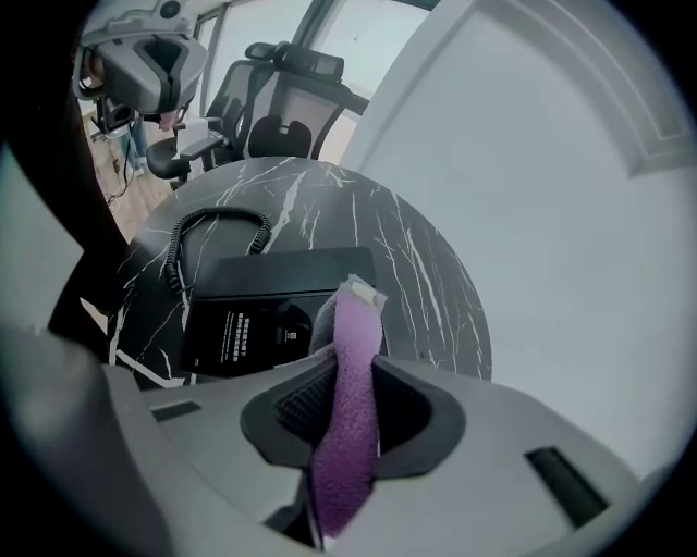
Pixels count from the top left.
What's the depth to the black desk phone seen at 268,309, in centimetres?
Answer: 13.1 centimetres.
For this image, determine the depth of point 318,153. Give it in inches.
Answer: 29.1 inches.
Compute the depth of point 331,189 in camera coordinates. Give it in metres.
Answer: 0.382 metres.
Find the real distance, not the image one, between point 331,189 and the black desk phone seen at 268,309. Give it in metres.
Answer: 0.353 metres.
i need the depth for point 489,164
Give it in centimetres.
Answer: 46.4 centimetres.
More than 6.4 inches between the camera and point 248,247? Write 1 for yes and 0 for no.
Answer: 1
